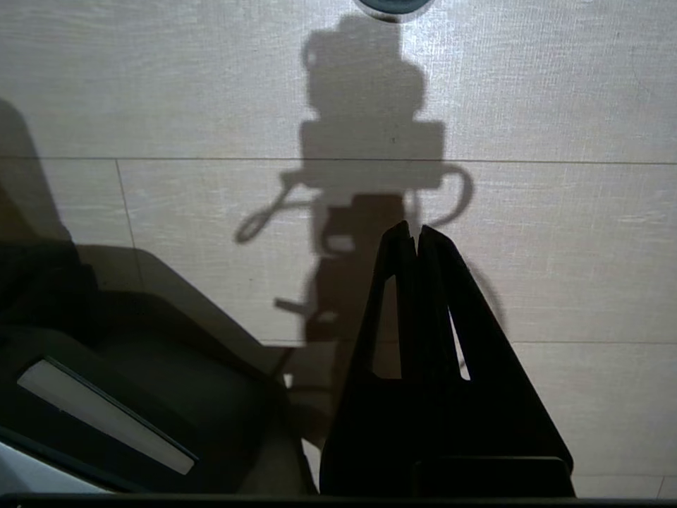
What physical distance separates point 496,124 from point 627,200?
147mm

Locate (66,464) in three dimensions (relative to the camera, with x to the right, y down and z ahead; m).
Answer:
(-0.145, 0.113, 0.255)

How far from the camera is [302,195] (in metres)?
0.431

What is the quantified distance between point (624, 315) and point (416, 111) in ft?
1.004

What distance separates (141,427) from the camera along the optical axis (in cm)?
29.8

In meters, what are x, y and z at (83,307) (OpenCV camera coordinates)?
(-0.249, 0.053, 0.468)

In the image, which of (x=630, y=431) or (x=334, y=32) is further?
(x=630, y=431)

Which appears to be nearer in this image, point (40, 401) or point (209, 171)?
point (40, 401)

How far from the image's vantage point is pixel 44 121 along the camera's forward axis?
1.392ft

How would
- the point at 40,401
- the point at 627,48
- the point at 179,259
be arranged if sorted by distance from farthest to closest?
the point at 179,259 → the point at 627,48 → the point at 40,401

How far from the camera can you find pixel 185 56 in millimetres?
391

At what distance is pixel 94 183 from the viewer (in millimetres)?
444

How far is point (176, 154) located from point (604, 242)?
0.413 meters

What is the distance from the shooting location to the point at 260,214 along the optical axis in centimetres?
44.3

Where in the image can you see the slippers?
(392, 6)

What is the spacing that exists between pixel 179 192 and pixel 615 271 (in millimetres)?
432

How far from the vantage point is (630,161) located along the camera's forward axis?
1.274 ft

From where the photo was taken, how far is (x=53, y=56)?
40.1cm
